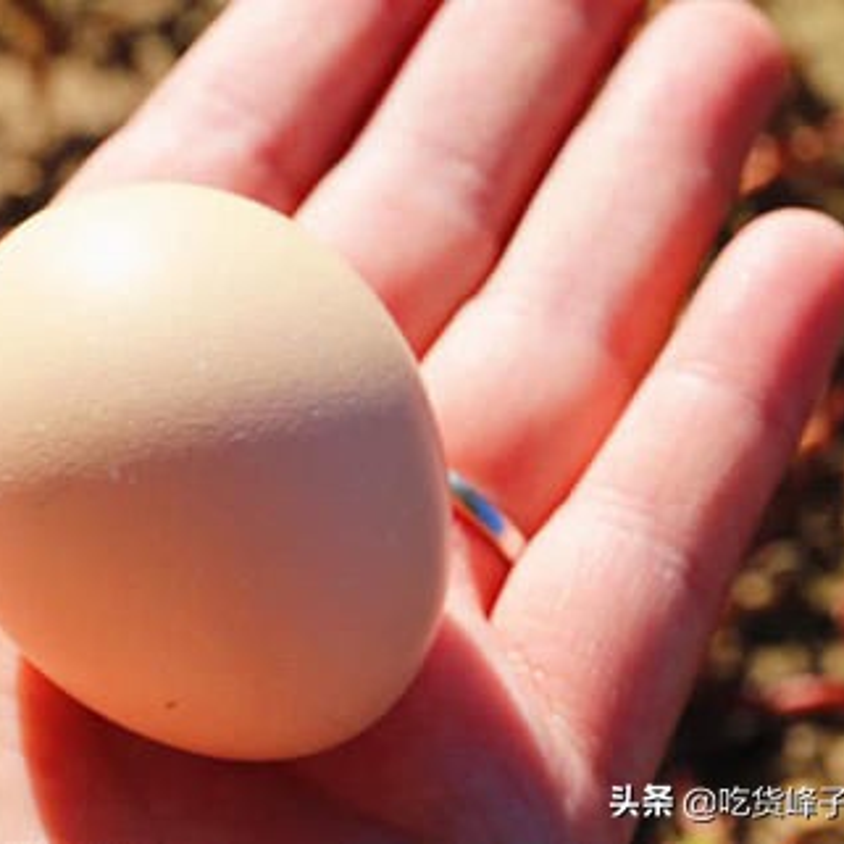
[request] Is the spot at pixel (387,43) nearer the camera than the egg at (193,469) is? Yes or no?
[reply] no
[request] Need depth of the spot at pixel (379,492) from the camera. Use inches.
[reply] 8.3 in, roughly.
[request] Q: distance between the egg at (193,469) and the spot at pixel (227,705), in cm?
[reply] Estimated: 2.1 cm.
